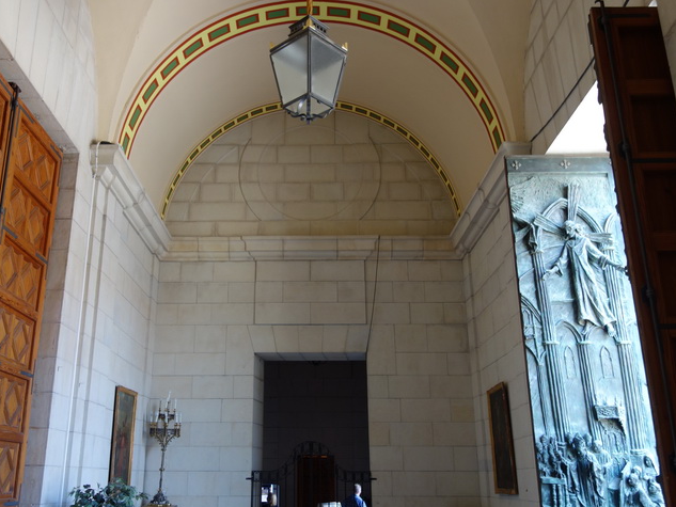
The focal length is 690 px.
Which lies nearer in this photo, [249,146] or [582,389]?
[582,389]

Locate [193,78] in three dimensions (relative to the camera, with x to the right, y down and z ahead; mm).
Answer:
(-1949, -2367, 9174)

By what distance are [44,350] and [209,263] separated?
416cm

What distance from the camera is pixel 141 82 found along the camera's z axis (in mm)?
8096

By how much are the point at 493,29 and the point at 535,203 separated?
81.0 inches

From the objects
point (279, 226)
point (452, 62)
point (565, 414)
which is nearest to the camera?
point (565, 414)

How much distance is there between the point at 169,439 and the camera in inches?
352

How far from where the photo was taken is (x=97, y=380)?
7.10m

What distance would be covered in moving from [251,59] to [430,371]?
16.7ft

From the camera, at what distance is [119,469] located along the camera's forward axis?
7728 mm

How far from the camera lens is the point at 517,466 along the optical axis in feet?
24.8

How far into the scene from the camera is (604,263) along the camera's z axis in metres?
7.09

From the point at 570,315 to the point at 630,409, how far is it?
101 centimetres

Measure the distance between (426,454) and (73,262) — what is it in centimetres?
545

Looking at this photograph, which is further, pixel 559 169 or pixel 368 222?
pixel 368 222

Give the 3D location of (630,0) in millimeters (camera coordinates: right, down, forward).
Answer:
(2204, -1911, 5309)

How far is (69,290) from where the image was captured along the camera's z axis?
21.6 feet

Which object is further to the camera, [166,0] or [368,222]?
[368,222]

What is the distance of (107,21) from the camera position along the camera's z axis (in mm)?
7305

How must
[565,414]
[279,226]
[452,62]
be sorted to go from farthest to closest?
[279,226], [452,62], [565,414]

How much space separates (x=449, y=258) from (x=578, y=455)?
4.22 metres

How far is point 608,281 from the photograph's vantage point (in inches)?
278

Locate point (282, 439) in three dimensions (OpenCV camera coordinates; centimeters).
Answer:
(-110, 367, 1355)
